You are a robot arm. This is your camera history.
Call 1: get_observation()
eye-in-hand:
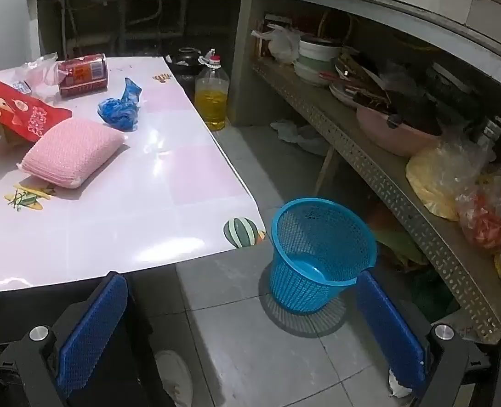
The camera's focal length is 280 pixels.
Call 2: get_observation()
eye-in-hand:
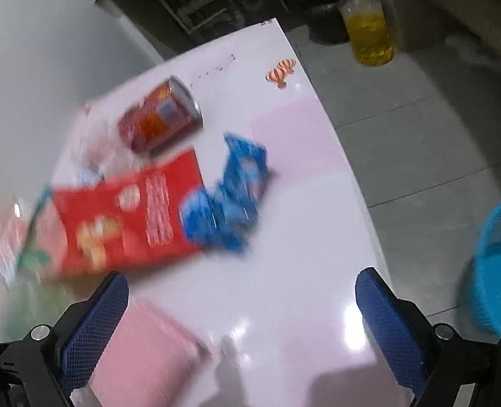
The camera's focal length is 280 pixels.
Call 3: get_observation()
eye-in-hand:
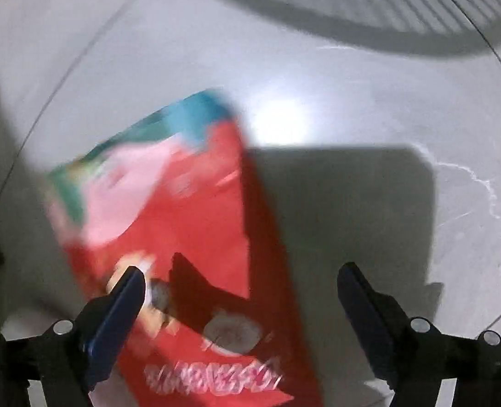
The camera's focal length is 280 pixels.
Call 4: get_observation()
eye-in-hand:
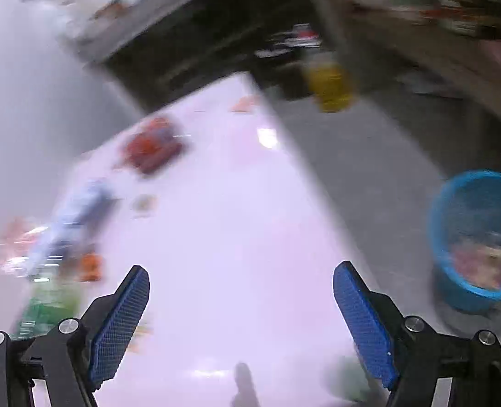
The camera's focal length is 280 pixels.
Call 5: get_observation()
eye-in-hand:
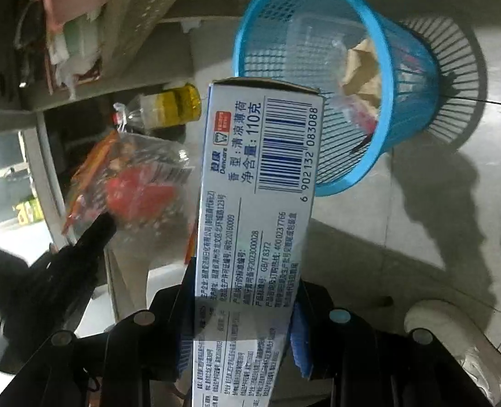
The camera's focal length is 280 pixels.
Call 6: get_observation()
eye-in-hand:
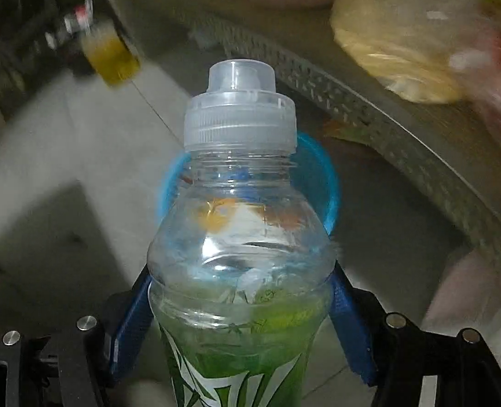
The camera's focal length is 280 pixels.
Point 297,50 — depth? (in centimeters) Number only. 26.7
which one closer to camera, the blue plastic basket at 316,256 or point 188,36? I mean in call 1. blue plastic basket at 316,256
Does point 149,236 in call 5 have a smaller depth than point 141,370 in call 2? No.
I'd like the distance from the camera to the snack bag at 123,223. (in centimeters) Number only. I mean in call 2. 25.8
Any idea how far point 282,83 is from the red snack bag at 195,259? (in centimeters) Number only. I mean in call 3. 9.6
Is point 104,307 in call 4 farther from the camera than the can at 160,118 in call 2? No.
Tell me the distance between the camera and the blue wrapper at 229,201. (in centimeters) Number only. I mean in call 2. 21.1
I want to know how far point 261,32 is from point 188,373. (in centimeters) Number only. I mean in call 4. 153.1
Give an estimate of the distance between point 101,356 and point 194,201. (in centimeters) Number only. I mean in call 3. 8.3
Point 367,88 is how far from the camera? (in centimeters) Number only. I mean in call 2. 84.8
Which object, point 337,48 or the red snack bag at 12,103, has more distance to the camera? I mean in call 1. point 337,48
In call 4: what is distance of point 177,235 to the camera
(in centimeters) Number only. 30.8
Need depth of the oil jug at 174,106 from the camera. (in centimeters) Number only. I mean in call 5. 104.2
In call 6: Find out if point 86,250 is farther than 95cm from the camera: No.
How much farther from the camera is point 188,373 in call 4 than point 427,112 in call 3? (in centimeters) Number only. 7.5
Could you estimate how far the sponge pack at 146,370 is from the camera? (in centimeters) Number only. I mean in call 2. 16.3
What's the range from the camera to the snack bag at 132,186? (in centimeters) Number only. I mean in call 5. 23.6
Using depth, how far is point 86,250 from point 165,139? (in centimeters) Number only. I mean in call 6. 37.7
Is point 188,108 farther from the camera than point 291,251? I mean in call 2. Yes.
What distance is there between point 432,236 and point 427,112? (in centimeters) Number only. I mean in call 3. 6.2
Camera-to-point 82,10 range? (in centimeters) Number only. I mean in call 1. 115.4
